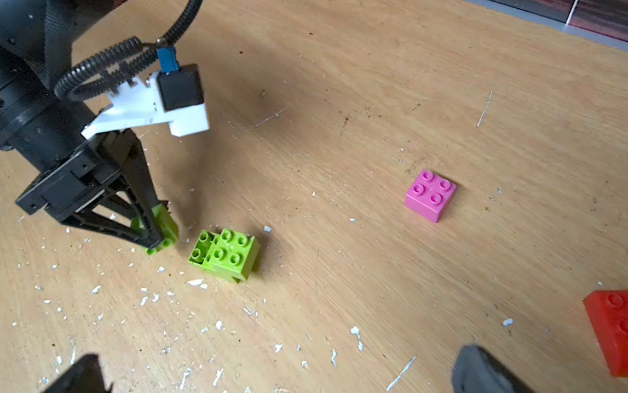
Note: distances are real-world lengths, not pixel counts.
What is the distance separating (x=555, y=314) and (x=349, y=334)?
149mm

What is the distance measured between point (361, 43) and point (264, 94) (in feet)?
0.47

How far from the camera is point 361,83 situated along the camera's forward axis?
0.44 meters

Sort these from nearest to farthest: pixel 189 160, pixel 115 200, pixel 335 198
1. pixel 115 200
2. pixel 335 198
3. pixel 189 160

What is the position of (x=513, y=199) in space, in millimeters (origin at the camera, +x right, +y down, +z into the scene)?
(172, 0, 349)

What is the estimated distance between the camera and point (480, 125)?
39.3cm

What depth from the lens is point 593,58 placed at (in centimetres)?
41.8

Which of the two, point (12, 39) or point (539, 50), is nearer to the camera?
point (12, 39)

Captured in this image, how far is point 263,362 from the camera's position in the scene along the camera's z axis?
0.998 feet

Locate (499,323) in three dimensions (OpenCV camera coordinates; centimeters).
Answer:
(13.4, 8.5, 30.1)

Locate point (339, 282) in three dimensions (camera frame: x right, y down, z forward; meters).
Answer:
(0.020, 0.067, 0.329)

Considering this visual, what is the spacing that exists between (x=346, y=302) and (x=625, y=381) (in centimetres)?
18.3

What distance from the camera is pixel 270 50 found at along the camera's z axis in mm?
498

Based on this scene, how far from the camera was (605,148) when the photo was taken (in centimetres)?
36.4

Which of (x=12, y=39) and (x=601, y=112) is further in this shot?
(x=601, y=112)

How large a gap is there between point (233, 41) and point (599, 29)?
0.45m

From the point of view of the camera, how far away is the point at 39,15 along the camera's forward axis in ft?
0.64

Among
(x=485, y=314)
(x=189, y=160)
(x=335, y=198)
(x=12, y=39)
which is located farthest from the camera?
(x=189, y=160)

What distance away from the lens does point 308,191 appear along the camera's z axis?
0.38 meters

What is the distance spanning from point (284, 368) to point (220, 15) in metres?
0.50

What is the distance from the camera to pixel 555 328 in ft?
0.97

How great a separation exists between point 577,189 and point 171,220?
0.35 meters

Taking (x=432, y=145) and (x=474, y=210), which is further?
(x=432, y=145)
